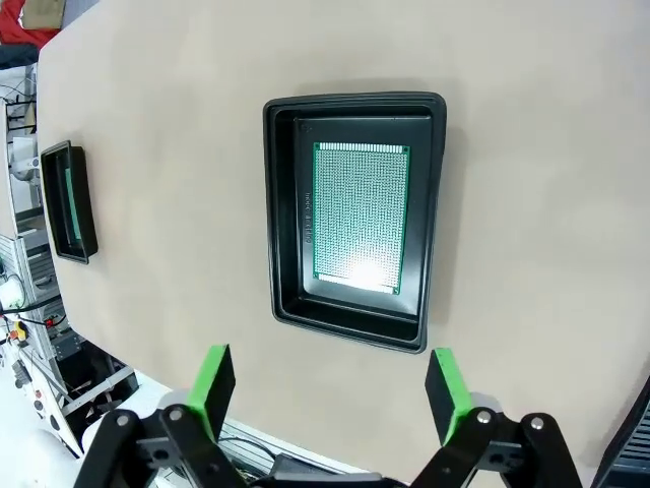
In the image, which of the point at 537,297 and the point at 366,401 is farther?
the point at 366,401

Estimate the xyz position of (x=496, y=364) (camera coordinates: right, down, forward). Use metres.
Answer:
(0.145, 0.094, 0.274)

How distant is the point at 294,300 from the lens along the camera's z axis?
33.1 cm

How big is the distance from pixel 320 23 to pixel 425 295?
9.10 inches

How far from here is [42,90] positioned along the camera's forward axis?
48.3 cm

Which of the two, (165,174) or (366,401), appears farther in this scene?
(165,174)

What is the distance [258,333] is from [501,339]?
9.61 inches

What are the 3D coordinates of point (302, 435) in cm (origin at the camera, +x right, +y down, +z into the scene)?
(-2.8, 21.9, 40.0)

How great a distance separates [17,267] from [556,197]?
181.2 cm

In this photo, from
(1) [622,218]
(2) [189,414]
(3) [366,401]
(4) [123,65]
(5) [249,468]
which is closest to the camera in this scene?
(2) [189,414]

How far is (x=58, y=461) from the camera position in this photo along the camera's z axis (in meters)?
0.47

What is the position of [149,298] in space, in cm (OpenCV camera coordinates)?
(-24.1, 6.1, 45.7)

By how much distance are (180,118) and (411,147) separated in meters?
0.24

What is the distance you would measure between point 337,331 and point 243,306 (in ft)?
0.42

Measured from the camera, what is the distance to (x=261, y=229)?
0.34 m

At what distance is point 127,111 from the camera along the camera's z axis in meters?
0.38

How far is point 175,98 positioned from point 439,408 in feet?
1.23

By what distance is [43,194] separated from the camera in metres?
0.54

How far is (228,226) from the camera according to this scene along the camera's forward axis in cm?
35.6

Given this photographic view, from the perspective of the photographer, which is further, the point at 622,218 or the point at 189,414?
the point at 622,218

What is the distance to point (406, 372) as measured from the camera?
1.031 feet

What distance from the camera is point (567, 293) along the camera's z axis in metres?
0.23

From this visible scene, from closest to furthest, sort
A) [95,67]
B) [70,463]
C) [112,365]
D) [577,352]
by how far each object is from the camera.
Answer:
[577,352] → [95,67] → [70,463] → [112,365]
